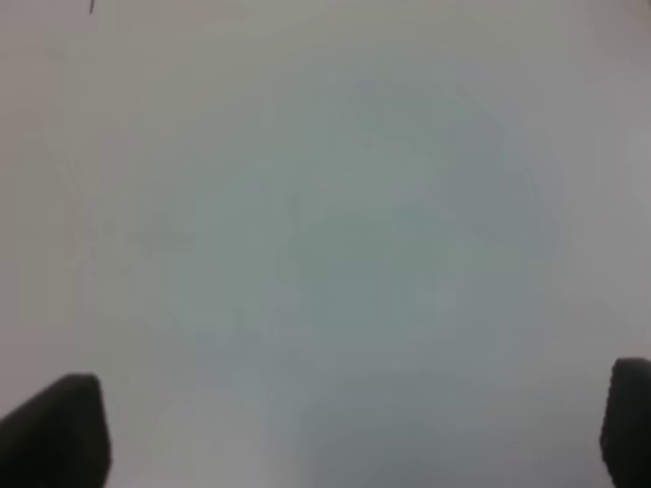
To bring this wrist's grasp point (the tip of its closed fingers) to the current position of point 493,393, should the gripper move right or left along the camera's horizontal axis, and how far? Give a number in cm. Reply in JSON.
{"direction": "right", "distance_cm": 10.1}

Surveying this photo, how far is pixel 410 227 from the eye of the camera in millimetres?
442

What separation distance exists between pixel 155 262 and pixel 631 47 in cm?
42.6

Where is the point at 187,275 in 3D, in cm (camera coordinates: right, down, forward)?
(-9.5, 2.0, 42.1)

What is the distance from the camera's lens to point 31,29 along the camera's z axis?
20.38 inches

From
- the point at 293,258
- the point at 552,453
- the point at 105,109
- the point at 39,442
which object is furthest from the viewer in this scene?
the point at 105,109

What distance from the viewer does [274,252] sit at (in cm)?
43.0

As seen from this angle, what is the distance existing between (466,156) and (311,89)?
13.3 cm

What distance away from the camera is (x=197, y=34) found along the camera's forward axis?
520 millimetres

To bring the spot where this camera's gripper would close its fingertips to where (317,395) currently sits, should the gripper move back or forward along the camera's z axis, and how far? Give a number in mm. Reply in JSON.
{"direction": "forward", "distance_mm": 265}

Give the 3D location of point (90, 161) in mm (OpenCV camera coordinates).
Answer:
(-175, -62, 461)

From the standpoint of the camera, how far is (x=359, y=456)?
1.212 ft

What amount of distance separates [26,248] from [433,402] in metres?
0.29

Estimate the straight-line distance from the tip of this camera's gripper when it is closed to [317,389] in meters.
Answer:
0.27

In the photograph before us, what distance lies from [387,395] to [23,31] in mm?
416

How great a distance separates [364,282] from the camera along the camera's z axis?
42.2 cm

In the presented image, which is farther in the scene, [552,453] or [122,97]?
[122,97]

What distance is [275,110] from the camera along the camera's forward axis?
487mm

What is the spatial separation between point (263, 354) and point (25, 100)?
0.918 feet

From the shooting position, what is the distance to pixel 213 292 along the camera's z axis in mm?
416

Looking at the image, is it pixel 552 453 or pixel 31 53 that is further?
pixel 31 53

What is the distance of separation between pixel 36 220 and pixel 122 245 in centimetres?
6.5

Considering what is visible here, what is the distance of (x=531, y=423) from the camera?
382 mm

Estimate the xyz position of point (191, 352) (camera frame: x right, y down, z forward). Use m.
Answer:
(-0.087, 0.069, 0.397)

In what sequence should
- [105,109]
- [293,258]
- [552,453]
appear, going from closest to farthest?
[552,453]
[293,258]
[105,109]

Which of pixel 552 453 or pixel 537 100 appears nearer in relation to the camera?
pixel 552 453

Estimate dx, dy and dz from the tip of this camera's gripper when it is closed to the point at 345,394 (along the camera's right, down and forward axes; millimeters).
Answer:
(8, 64, 266)
